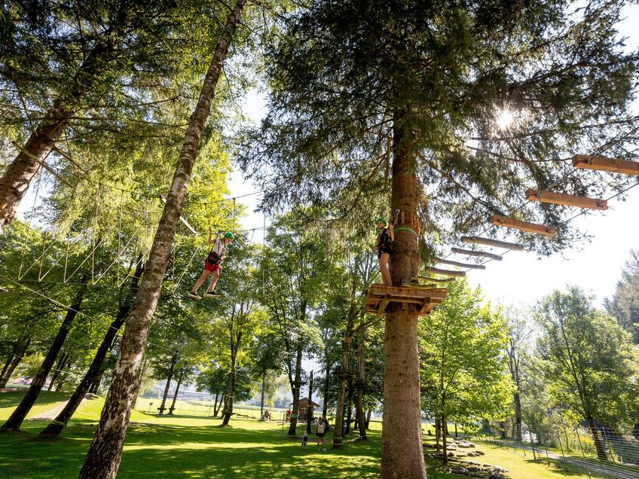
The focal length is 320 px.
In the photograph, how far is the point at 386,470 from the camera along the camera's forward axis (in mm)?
5252

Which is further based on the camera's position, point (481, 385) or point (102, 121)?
point (481, 385)

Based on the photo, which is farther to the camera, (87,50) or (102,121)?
(102,121)

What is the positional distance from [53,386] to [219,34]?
46426 mm

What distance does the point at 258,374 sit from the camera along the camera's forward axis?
24695mm

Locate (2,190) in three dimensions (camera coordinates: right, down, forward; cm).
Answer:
(-635, -97, 661)

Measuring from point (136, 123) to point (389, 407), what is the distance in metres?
8.32

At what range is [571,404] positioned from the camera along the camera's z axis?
22.5 meters

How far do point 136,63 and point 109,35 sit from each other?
67 centimetres

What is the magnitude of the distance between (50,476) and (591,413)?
29.8m

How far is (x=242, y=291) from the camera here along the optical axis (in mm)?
17992

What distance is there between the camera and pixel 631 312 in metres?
49.9

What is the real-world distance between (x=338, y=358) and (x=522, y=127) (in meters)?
22.3

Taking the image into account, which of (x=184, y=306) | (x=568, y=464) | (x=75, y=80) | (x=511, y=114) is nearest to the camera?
(x=75, y=80)

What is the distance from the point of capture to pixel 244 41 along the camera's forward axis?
9447 millimetres

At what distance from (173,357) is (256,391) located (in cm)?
1542

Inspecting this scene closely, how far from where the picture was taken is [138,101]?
7.63 metres

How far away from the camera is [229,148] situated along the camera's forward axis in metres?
9.16

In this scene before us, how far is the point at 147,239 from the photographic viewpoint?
8.76 metres

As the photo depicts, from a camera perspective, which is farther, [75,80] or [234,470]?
[234,470]

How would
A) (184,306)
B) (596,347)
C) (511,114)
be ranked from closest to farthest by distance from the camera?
(511,114) < (184,306) < (596,347)

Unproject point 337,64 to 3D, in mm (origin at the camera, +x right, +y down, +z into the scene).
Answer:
(394, -3742, 6726)

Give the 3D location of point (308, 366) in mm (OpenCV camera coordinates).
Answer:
(-786, 9819, 24377)
